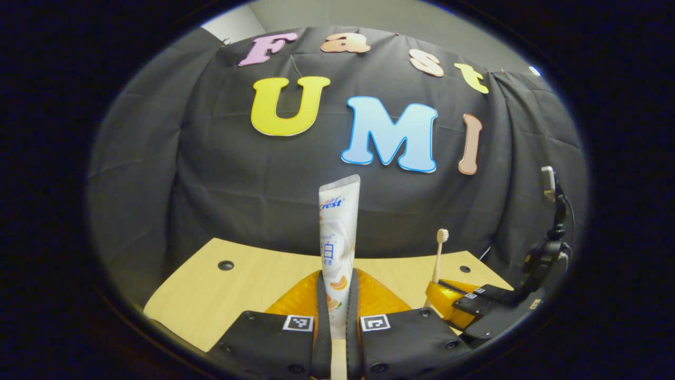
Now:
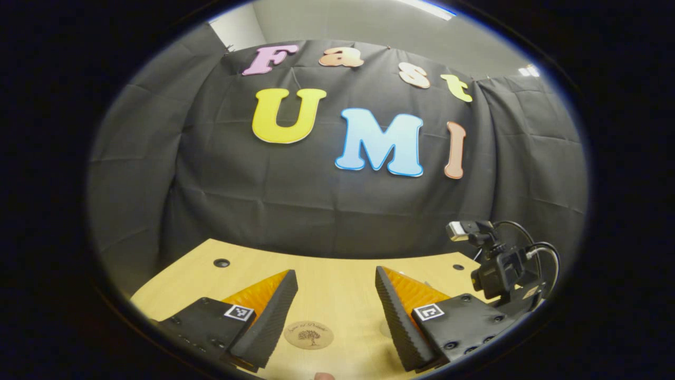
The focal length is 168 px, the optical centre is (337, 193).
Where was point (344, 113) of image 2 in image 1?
[350, 101]
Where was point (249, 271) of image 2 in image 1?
[253, 273]
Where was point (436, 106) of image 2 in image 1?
[451, 96]
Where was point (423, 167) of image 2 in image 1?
[437, 162]
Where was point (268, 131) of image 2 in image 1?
[268, 123]
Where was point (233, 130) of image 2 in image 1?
[232, 123]
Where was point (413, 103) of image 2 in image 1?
[427, 92]
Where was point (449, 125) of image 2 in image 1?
[465, 118]
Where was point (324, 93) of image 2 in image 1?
[327, 80]
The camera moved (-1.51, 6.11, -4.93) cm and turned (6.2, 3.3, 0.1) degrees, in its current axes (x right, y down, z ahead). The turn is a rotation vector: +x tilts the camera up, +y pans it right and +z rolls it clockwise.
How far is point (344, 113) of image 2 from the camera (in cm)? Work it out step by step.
Match in image 1: (350, 101)
Lens distortion: too large to triangulate
Depth ≈ 75.9 cm
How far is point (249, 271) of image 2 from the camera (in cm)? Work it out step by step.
Match in image 1: (253, 273)
Lens distortion: too large to triangulate
Depth ≈ 42.9 cm
